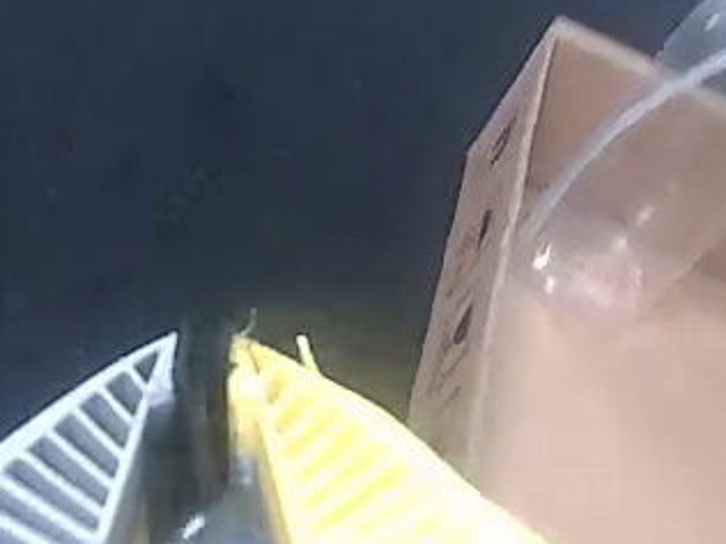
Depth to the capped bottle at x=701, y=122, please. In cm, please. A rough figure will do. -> 27 cm
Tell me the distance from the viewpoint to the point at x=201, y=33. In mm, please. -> 319 mm
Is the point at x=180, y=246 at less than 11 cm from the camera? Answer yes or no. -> no
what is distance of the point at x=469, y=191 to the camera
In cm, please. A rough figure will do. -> 31 cm
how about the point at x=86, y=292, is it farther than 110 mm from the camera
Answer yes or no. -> yes
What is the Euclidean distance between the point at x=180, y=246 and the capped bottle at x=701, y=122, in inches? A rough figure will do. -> 5 in
